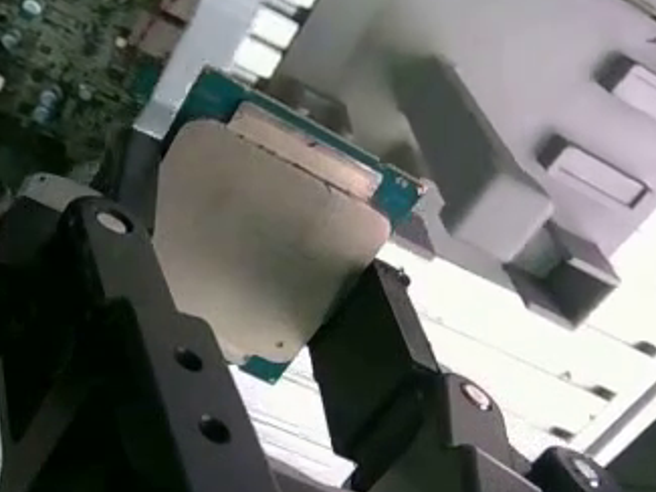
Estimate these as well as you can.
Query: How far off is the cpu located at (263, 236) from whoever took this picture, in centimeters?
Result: From where the picture was taken, the cpu located at (263, 236) is about 14.7 centimeters away.
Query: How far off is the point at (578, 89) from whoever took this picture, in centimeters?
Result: From where the picture was taken, the point at (578, 89) is about 42.4 centimeters away.
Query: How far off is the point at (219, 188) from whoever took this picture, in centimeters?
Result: From where the picture was taken, the point at (219, 188) is about 14.1 centimeters away.
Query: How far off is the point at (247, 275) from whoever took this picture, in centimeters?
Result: From where the picture was taken, the point at (247, 275) is about 15.1 centimeters away.
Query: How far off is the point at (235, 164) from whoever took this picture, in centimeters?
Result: From where the picture was taken, the point at (235, 164) is about 13.9 centimeters away.
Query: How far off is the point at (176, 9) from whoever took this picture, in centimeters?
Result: From where the picture was taken, the point at (176, 9) is about 34.1 centimeters away.
